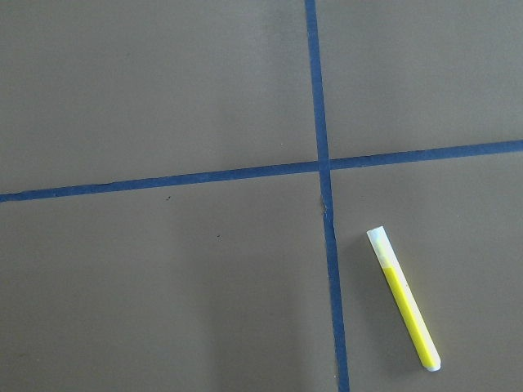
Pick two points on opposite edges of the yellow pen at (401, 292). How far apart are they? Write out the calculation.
Real span ≈ 13.3 cm
Edges: (375, 228), (434, 370)
Span in pixels = √((434 - 375)² + (370 - 228)²) = 154 px
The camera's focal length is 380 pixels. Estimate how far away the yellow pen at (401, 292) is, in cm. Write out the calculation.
Distance = focal length · real span / span in pixels = 380 · 13.3 / 154 = 32.8 cm
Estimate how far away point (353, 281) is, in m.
0.354
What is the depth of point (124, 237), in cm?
39.1
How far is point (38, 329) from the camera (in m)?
0.401
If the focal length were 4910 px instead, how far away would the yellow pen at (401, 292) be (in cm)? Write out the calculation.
Distance = focal length · real span / span in pixels = 4910 · 13.3 / 154 = 424.0 cm
